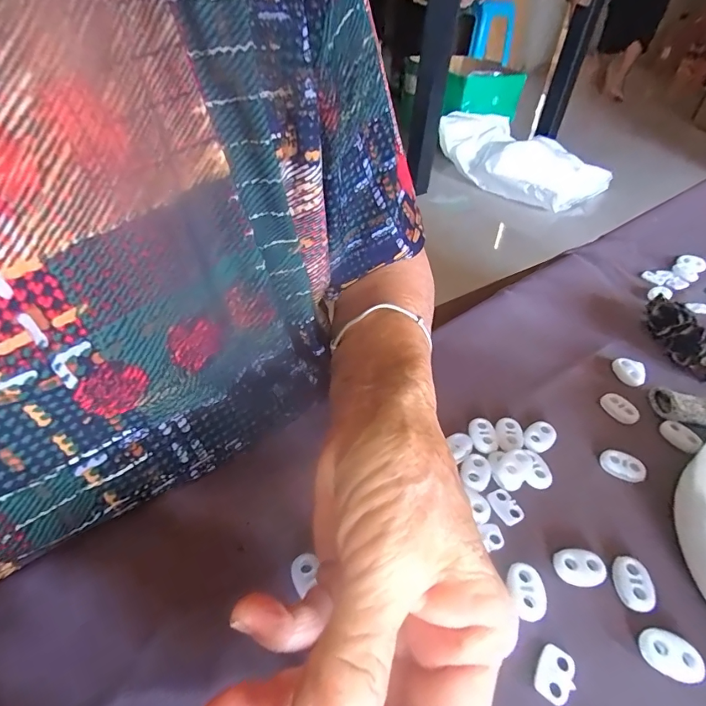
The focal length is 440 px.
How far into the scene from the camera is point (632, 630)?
18.5 cm

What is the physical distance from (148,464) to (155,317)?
0.236ft

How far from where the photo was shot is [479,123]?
1.924 meters

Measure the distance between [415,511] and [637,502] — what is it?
6.38 inches

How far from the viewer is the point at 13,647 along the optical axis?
169 mm

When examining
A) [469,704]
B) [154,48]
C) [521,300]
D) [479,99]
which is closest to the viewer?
[469,704]

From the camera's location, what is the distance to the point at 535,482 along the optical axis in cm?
23.1

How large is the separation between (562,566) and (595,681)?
0.042m

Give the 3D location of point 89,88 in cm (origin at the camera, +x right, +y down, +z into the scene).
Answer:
(-8.2, -8.3, 13.6)

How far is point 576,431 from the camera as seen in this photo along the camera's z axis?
0.260 meters

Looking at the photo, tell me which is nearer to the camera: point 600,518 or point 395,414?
point 395,414

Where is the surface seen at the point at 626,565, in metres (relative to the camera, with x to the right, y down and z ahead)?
(0.125, 0.097, 0.199)

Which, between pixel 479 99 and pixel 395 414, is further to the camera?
pixel 479 99

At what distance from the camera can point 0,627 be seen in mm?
174

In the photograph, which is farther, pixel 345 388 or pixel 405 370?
pixel 345 388

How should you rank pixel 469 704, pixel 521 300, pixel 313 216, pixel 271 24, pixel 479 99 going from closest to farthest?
1. pixel 469 704
2. pixel 271 24
3. pixel 313 216
4. pixel 521 300
5. pixel 479 99

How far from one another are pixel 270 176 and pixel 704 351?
0.993 feet

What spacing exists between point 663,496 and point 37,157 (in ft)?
0.997

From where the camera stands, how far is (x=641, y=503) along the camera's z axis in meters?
0.227

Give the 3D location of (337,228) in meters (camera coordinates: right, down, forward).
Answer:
(-0.009, -0.071, 0.247)

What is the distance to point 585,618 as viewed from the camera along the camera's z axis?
18.7 centimetres

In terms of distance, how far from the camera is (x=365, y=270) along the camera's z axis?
0.893 feet

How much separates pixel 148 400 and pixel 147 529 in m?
0.067
